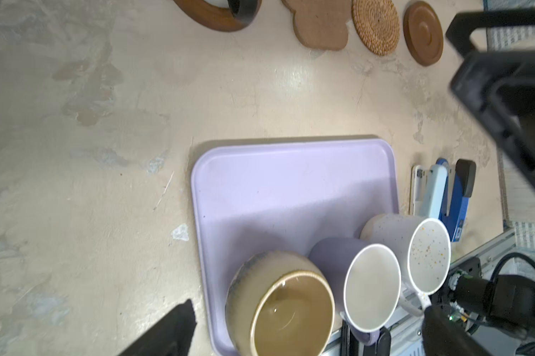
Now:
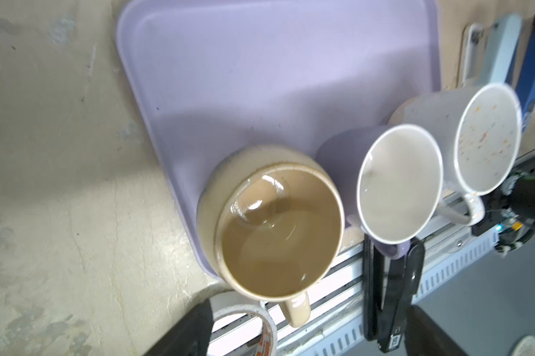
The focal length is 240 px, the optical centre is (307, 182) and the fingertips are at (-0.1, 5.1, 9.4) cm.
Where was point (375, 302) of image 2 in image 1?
out of view
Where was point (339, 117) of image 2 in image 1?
[327, 225]
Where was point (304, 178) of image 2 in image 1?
[309, 280]
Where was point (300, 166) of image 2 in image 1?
[309, 273]
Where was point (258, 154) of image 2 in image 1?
[280, 260]
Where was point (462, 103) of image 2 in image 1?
[411, 229]
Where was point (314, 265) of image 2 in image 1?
[311, 347]
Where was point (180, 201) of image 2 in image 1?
[207, 287]
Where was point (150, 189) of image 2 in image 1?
[184, 277]
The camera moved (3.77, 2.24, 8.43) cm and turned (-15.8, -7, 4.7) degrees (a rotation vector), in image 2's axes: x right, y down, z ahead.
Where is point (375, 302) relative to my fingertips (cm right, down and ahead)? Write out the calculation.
Same point in image 1: out of view, so can't triangulate
Estimated depth ≈ 30.1 cm
Right of the camera ≈ 8.5 cm
Down from the camera ≈ 14.2 cm
Offset = (right, down, depth) − fingertips = (8.5, 14.2, 30.1) − (-0.1, 5.1, 9.4) = (8.6, 9.1, 20.7) cm
Is that point where the fingertips would close? no
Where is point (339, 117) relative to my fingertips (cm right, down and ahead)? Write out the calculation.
Same point in image 1: (327, 225)
Lens distortion: small, but non-square pixels can throw off triangulation
Estimated depth ≈ 24.8 cm
Right of the camera ≈ 3.2 cm
Down from the camera ≈ -6.4 cm
Offset = (right, down, depth) − fingertips = (3.2, -6.4, 24.8) − (-0.1, 5.1, 9.4) = (3.3, -11.5, 15.4) cm
Is that point where the fingertips would close? no
